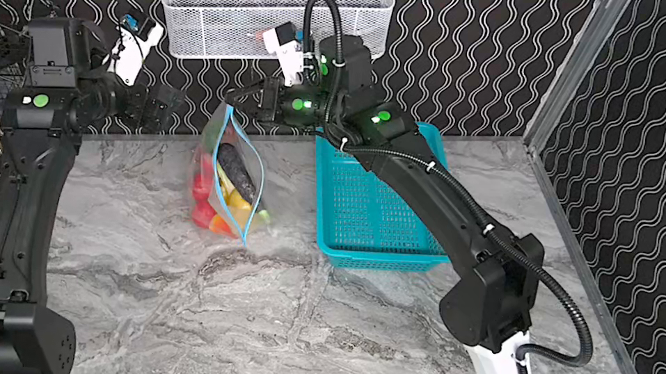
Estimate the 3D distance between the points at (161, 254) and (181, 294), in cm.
10.1
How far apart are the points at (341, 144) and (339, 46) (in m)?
0.119
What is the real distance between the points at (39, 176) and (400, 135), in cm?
41.6
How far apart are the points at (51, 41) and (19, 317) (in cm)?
31.0
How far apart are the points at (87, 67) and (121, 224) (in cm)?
50.9
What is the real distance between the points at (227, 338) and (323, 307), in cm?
18.5
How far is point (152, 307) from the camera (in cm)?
96.0
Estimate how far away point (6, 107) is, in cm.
54.6
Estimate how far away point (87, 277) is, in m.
1.003
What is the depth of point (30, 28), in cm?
57.3
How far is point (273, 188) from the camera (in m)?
1.142
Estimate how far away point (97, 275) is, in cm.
100.5
